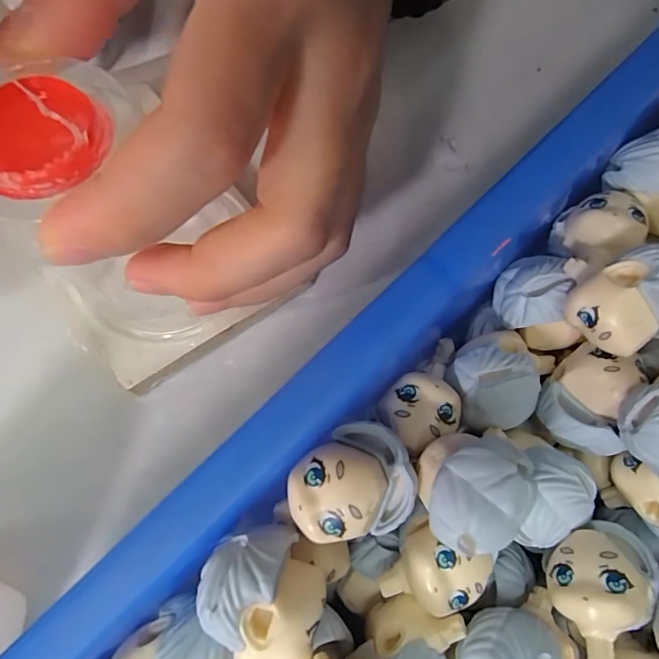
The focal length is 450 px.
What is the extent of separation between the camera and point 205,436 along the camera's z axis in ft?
0.505

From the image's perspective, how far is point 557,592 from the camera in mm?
89

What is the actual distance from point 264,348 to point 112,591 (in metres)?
0.086

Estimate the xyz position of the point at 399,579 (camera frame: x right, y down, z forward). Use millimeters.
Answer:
(16, 58, 98)

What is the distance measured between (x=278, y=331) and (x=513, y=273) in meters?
0.082

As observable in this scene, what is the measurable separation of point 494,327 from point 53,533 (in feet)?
0.498

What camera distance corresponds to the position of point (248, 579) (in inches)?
3.14

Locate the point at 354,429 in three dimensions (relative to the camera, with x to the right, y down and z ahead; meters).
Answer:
(0.006, 0.023, 0.098)

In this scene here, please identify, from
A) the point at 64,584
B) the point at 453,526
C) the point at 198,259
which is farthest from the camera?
the point at 64,584

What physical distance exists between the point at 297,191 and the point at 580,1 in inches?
6.87

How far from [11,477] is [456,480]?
0.149m

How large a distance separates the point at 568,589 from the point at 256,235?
3.99 inches

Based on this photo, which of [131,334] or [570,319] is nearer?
[570,319]

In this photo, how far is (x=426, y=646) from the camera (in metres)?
0.093

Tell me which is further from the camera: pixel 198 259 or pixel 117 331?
pixel 117 331

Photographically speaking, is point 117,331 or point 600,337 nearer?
point 600,337

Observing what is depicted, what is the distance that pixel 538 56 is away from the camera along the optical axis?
18.1 cm

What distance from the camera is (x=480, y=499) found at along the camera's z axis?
79 millimetres

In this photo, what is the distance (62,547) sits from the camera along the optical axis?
146 mm

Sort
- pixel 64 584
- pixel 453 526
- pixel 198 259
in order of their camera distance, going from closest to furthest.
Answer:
1. pixel 453 526
2. pixel 198 259
3. pixel 64 584

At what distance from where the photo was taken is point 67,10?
10.6cm

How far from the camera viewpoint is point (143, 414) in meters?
0.157

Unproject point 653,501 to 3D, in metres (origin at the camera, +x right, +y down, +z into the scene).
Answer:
(0.075, 0.040, 0.094)
